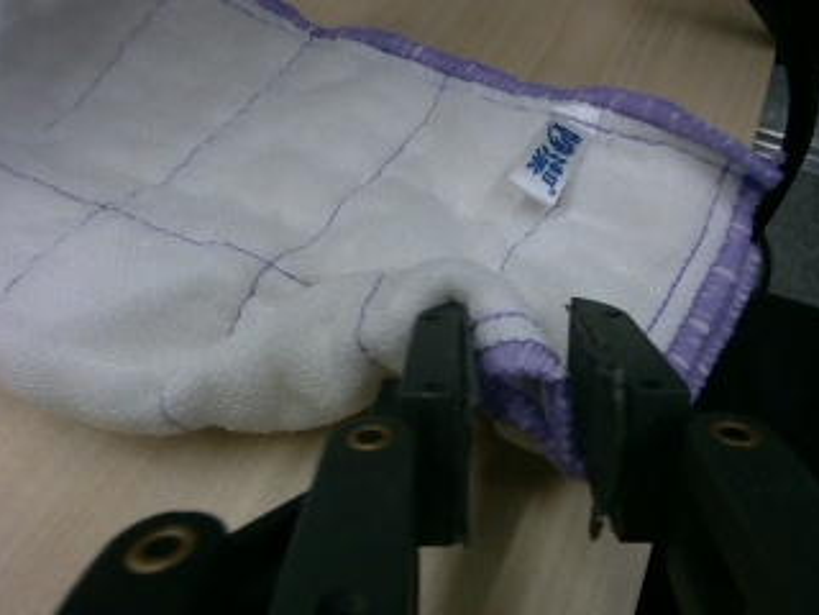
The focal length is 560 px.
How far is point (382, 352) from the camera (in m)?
0.096
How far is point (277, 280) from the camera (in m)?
0.113
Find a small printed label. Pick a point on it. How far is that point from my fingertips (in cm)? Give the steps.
Where the fingertips would meet: at (520, 344), depth ≈ 11.4 cm
Small printed label: at (554, 155), depth ≈ 13.6 cm
Forward = object depth - fingertip depth = 13.6 - 11.4 = 2.2 cm
Right of the fingertips ≈ 1.0 cm
Down from the fingertips ≈ -4.5 cm
Total distance = sqrt(forward^2 + right^2 + down^2) = sqrt(2.2^2 + 1.0^2 + (-4.5)^2) = 5.1 cm
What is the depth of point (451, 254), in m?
0.117
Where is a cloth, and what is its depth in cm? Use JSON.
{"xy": [223, 190], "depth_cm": 13.8}
